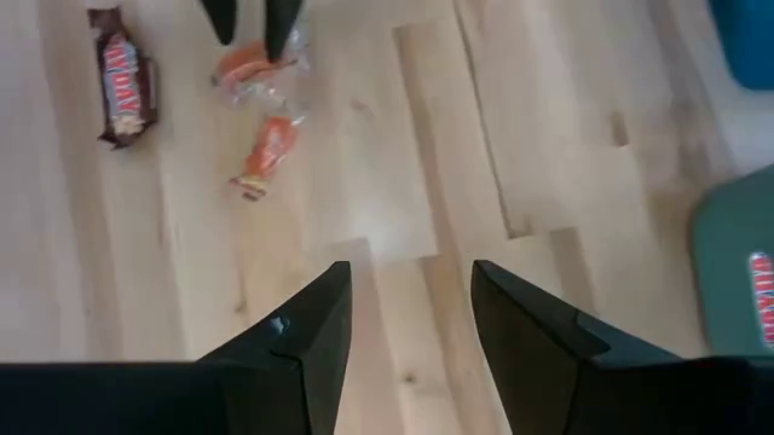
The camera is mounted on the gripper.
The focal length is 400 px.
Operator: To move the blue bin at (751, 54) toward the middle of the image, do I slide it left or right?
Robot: Left.
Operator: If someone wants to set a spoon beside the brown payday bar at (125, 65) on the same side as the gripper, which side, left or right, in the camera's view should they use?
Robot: Right.
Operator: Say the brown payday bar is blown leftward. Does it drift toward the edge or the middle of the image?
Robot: The edge.
